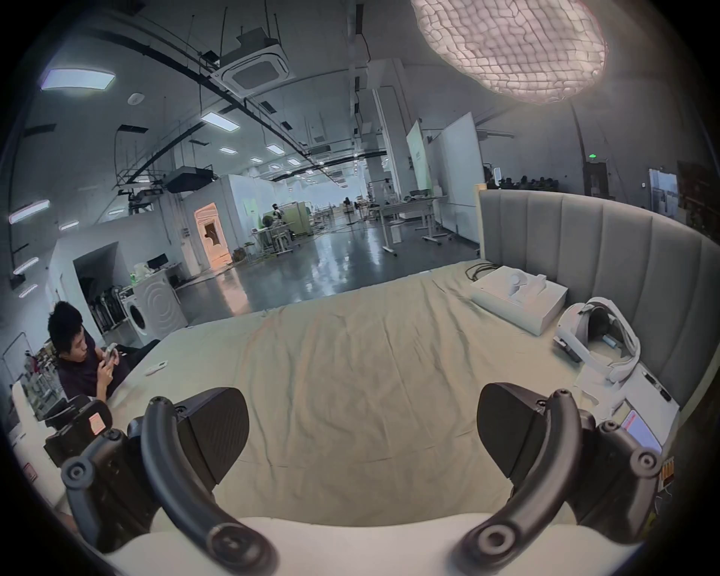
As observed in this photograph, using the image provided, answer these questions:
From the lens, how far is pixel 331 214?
6.591 m

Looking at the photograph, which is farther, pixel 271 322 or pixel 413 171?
pixel 413 171

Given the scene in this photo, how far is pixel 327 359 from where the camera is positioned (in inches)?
23.11

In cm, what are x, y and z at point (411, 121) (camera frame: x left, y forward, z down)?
(-147.3, 475.8, -473.7)

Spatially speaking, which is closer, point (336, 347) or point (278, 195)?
point (336, 347)

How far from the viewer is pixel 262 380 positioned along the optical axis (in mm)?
544

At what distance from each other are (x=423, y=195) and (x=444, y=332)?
3.171m

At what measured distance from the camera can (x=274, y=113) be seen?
5.066m

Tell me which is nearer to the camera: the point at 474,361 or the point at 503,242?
the point at 474,361

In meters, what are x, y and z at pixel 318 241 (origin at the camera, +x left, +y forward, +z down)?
(1.140, 5.771, -1.298)

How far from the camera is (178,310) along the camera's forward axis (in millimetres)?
2173

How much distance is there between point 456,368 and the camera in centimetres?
44.6

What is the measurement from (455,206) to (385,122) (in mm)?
3725

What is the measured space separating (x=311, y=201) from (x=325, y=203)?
0.466 m

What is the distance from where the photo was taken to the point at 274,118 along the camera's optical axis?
525.0cm

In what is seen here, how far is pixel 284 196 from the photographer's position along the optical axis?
21.962 feet

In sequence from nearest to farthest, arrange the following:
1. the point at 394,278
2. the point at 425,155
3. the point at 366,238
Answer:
1. the point at 394,278
2. the point at 425,155
3. the point at 366,238

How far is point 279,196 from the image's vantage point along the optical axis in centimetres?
667.6

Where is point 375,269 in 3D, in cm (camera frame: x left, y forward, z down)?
(-21.2, 277.0, -24.3)

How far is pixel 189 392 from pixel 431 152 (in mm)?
4544

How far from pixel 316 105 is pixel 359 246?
531.7cm

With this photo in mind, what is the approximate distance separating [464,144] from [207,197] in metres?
7.677

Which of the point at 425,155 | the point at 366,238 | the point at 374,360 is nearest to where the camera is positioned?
the point at 374,360
